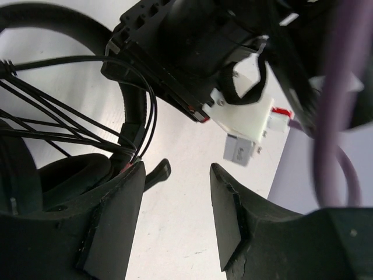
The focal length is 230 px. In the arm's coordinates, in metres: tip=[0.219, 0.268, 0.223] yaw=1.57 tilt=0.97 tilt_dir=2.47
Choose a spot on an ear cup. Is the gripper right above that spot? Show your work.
Ear cup: pixel (55, 175)
Where the gripper would land: (109, 145)
Error right in the picture ≈ -0.054 m
Error up in the picture ≈ -0.015 m
Picture right, in the arm's axes = (cos(yaw), sin(yaw)) = (cos(1.57), sin(1.57)) = (0.001, 1.000)
Picture up, in the arm's axes = (-sin(yaw), cos(yaw)) = (-1.000, 0.001)
Move = error right · picture right + error up · picture up = -0.054 · (0.001, 1.000) + (-0.015) · (-1.000, 0.001) = (0.015, -0.054) m
Target = tip + move = (0.219, 0.268) + (0.015, -0.054) = (0.234, 0.214) m
Length of the move = √(0.015² + (-0.054)²) = 0.056 m
Lined up (within 0.02 m)? 0.056 ≥ 0.02, so no
